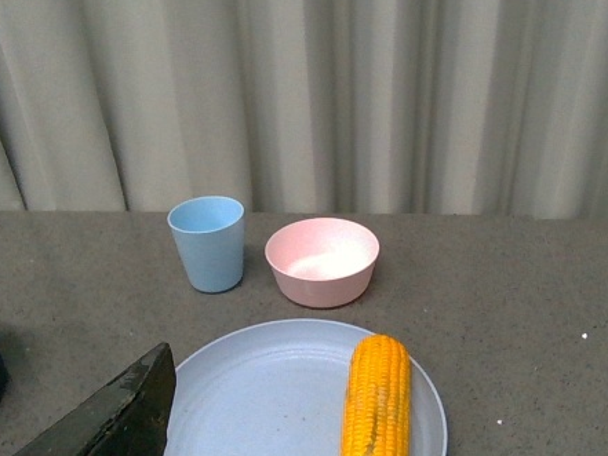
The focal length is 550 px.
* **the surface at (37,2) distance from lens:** 62.9 cm
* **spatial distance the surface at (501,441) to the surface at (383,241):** 32.1 cm
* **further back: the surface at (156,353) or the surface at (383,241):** The surface at (383,241)
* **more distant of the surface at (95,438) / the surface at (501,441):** The surface at (501,441)
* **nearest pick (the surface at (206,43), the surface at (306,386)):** The surface at (306,386)
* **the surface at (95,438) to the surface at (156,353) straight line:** 2.2 cm
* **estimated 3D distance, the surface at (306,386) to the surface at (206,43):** 41.0 cm
